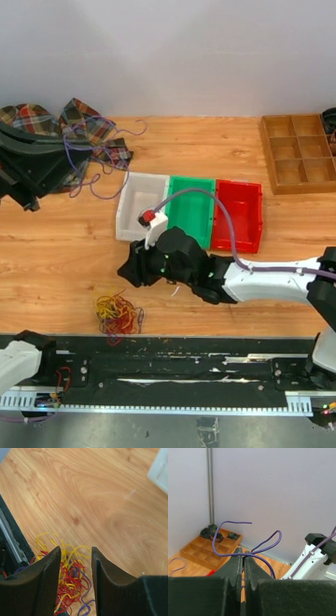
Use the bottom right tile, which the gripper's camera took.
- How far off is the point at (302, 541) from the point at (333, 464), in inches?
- About 17.1 inches, straight-line.
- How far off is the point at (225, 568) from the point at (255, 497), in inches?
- About 34.2 inches, straight-line.
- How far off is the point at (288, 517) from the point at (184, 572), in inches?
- About 26.4 inches, straight-line.
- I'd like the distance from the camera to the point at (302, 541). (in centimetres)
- The camera is 93.3 centimetres from the point at (302, 541).
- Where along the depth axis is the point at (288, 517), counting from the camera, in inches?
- It's about 35.5 inches away.
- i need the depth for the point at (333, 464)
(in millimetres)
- It's roughly 698 millimetres from the lens.
